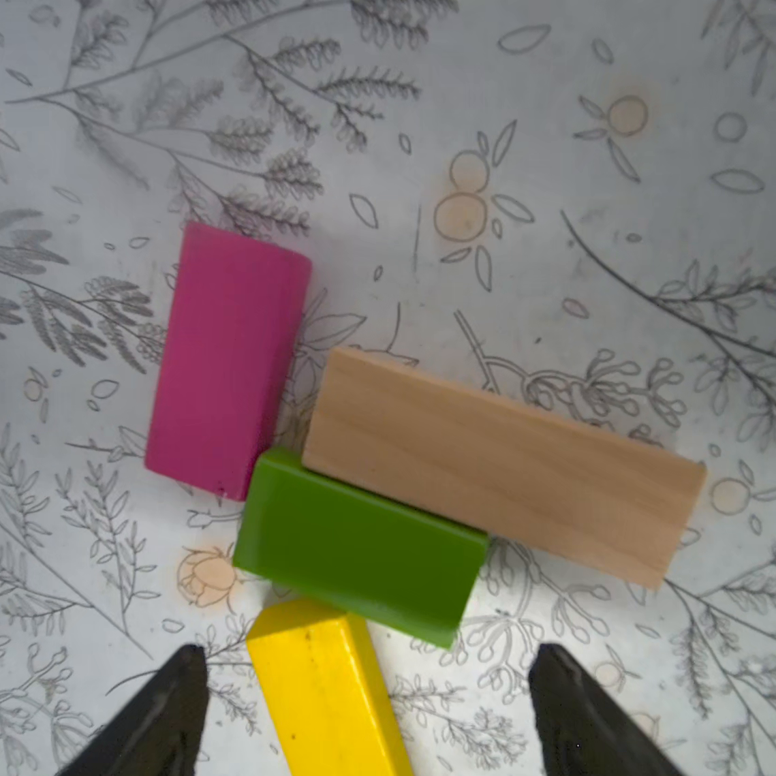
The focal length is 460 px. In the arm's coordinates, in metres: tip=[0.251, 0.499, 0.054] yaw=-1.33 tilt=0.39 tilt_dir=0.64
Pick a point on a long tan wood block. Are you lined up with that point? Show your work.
Long tan wood block: pixel (501, 466)
Where the gripper would land: (386, 611)
Gap right in the picture ≈ 0.027 m
Gap up in the picture ≈ 0.036 m
Picture right, in the arm's axes = (cos(yaw), sin(yaw)) = (cos(-1.33), sin(-1.33)) = (0.238, -0.971)
Picture up, in the arm's axes = (-sin(yaw), cos(yaw)) = (0.971, 0.238)
Move = gap right · picture right + gap up · picture up = 0.027 · (0.238, -0.971) + 0.036 · (0.971, 0.238) = (0.041, -0.018) m
Target = tip + move = (0.251, 0.499) + (0.041, -0.018) = (0.292, 0.481) m
Distance to move = √(0.041² + (-0.018)²) = 0.045 m
Lined up (within 0.02 m)? 0.045 ≥ 0.02, so no
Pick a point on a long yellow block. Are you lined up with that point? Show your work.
Long yellow block: pixel (334, 707)
Where the gripper would land: (386, 611)
Gap right in the picture ≈ -0.014 m
Gap up in the picture ≈ -0.026 m
Picture right, in the arm's axes = (cos(yaw), sin(yaw)) = (cos(-1.33), sin(-1.33)) = (0.238, -0.971)
Picture up, in the arm's axes = (-sin(yaw), cos(yaw)) = (0.971, 0.238)
Move = gap right · picture right + gap up · picture up = -0.014 · (0.238, -0.971) + (-0.026) · (0.971, 0.238) = (-0.029, 0.007) m
Target = tip + move = (0.251, 0.499) + (-0.029, 0.007) = (0.222, 0.506) m
Distance to move = √((-0.029)² + 0.007²) = 0.030 m
Lined up (within 0.02 m)? 0.030 ≥ 0.02, so no
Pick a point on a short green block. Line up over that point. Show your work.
Short green block: pixel (358, 549)
Where the gripper would land: (386, 611)
Gap right in the picture ≈ -0.007 m
Gap up in the picture ≈ 0.015 m
Picture right, in the arm's axes = (cos(yaw), sin(yaw)) = (cos(-1.33), sin(-1.33)) = (0.238, -0.971)
Picture up, in the arm's axes = (-sin(yaw), cos(yaw)) = (0.971, 0.238)
Move = gap right · picture right + gap up · picture up = -0.007 · (0.238, -0.971) + 0.015 · (0.971, 0.238) = (0.013, 0.010) m
Target = tip + move = (0.251, 0.499) + (0.013, 0.010) = (0.264, 0.509) m
Distance to move = √(0.013² + 0.010²) = 0.016 m
Lined up before the move (within 0.02 m)? 0.016 < 0.02, so yes
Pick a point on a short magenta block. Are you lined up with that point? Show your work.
Short magenta block: pixel (228, 364)
Where the gripper would land: (386, 611)
Gap right in the picture ≈ -0.039 m
Gap up in the picture ≈ 0.058 m
Picture right, in the arm's axes = (cos(yaw), sin(yaw)) = (cos(-1.33), sin(-1.33)) = (0.238, -0.971)
Picture up, in the arm's axes = (-sin(yaw), cos(yaw)) = (0.971, 0.238)
Move = gap right · picture right + gap up · picture up = -0.039 · (0.238, -0.971) + 0.058 · (0.971, 0.238) = (0.047, 0.052) m
Target = tip + move = (0.251, 0.499) + (0.047, 0.052) = (0.298, 0.551) m
Distance to move = √(0.047² + 0.052²) = 0.070 m
Lined up (within 0.02 m)? 0.070 ≥ 0.02, so no
